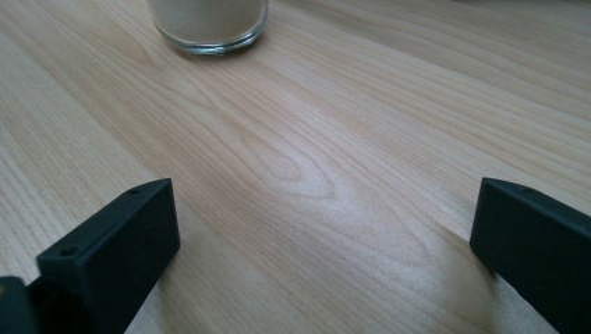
Identify the one closer to the camera: the spot at column 374, row 66 or the spot at column 271, row 235. Answer in a sentence. -> The spot at column 271, row 235 is closer.
how much farther is the spot at column 476, row 92 compared to the spot at column 38, row 231
Answer in a sentence. -> It's 0.027 m deeper.
Are the camera and the spot at column 509, row 120 less than 0.12 m apart? -> Yes
Is the spot at column 431, row 228 in excess of 0.03 m from the lens? -> Yes
From where this photo was taken, how far away is the spot at column 31, row 199? Tell me briefly. -> Approximately 0.066 m.
What distance separates the spot at column 38, row 231 from the spot at column 476, row 92? Answer in a sentence. -> They're about 0.114 m apart.
How far off is the spot at column 374, row 66 from the spot at column 31, row 199? Answer in a sentence. -> I'd say 0.096 m.
